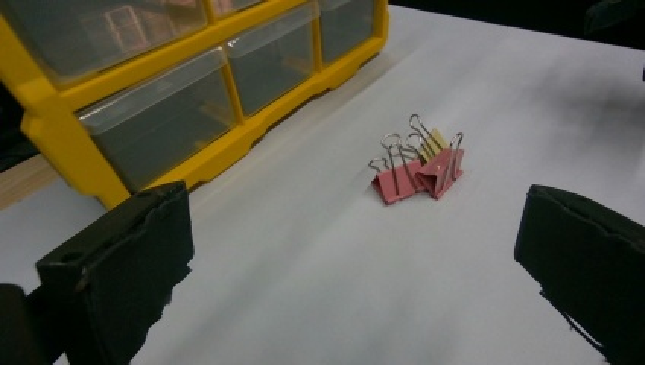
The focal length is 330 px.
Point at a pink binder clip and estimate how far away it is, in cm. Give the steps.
Location: (437, 175)
Endpoints: (426, 186), (463, 150)
Size in the image = √((463 − 426)² + (186 − 150)²) = 52 px
True size ≈ 4.5 cm
Depth = focal length × true size / size in the image = 330 × 4.5 / 52 = 28.6 cm
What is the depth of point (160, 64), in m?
0.23
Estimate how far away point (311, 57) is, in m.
0.37
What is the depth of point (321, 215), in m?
0.27
